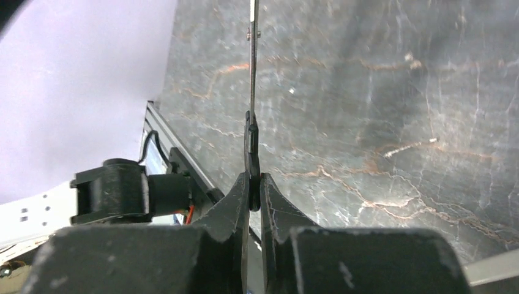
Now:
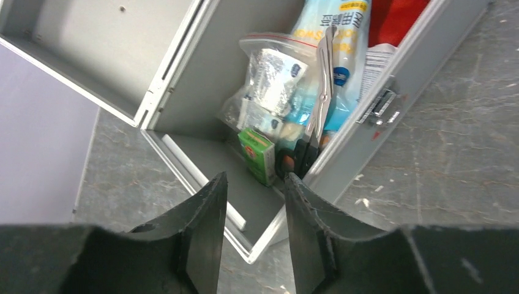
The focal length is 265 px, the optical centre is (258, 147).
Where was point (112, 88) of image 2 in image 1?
out of view
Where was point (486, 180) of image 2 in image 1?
out of view
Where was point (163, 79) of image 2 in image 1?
out of view
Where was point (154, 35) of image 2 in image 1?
out of view
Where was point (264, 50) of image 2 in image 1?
out of view
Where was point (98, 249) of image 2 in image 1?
on the gripper
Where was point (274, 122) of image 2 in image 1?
out of view
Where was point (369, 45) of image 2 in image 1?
out of view
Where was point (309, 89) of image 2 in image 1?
out of view
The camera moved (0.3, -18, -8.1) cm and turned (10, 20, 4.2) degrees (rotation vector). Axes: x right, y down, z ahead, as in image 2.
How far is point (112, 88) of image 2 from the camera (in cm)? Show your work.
Match in image 1: out of view, so can't triangulate
Depth ≈ 27.3 cm
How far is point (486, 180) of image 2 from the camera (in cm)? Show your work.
Match in image 1: out of view, so can't triangulate
Depth ≈ 20.1 cm
